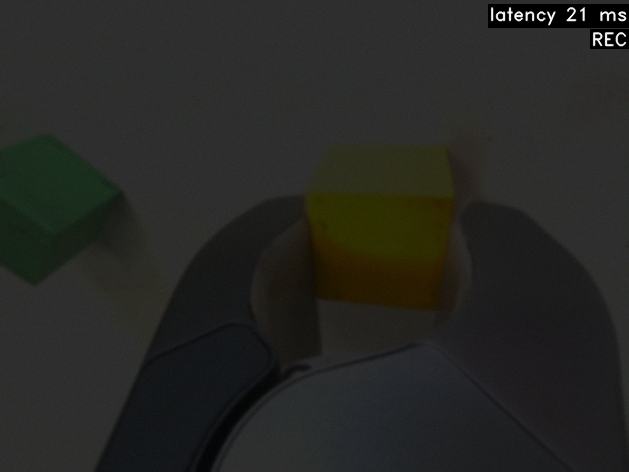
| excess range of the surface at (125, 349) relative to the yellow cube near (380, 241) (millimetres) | 138 |
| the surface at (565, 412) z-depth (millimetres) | 52 |
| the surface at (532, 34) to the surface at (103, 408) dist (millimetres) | 349 |
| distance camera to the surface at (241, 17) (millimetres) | 125 |
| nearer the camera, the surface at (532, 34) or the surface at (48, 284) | surface at (532, 34) |
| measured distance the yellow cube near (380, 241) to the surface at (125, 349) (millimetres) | 208 |
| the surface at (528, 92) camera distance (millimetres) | 117 |
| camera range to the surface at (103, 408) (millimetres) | 295 |
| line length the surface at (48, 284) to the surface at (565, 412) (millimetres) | 260 |
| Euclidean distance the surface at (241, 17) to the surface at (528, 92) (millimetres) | 94 |
